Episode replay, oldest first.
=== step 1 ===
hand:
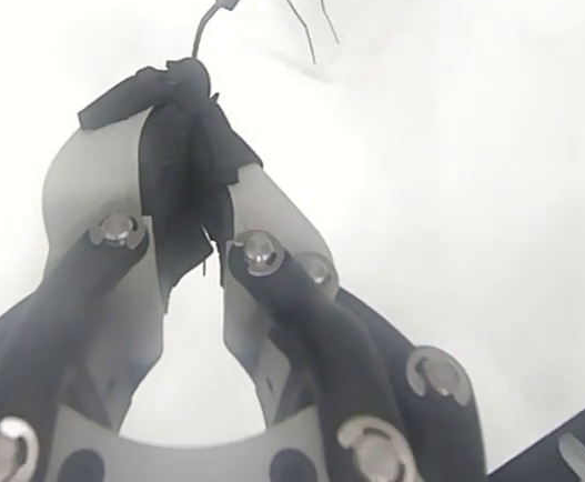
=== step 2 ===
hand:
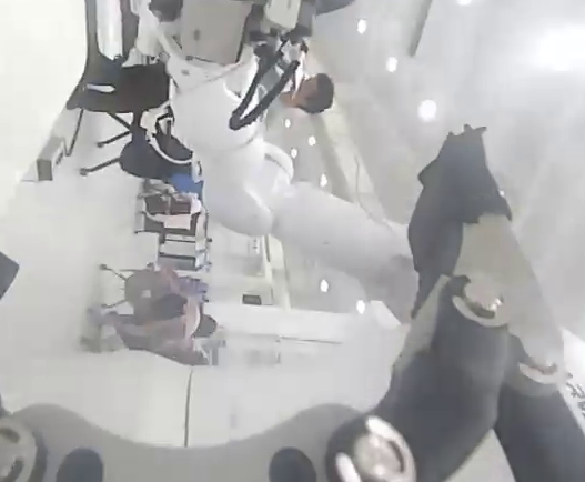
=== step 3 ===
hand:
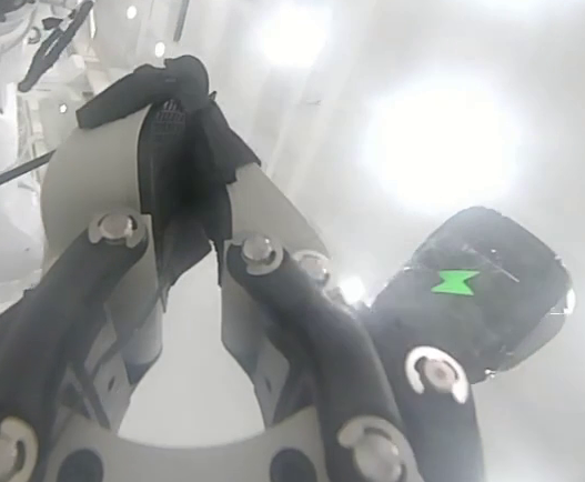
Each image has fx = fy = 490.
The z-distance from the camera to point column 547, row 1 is 343.5 cm.
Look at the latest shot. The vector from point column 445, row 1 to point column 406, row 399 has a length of 450.5 cm.
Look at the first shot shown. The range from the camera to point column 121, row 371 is 9.1 cm.
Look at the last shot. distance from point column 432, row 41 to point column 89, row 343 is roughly 452.7 cm
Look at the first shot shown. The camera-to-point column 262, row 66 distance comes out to 24.5 cm.
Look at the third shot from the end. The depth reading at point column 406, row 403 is 8.3 cm.
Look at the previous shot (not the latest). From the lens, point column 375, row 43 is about 648.8 cm away.
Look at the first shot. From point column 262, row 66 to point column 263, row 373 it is 18.8 cm.
